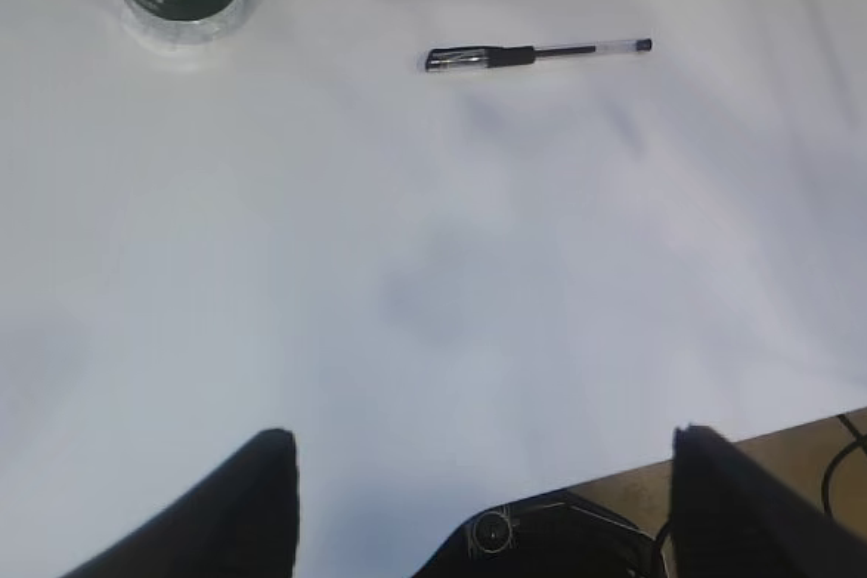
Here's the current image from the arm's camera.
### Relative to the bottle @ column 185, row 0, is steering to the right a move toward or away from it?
away from

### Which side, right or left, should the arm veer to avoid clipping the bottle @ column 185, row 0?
right

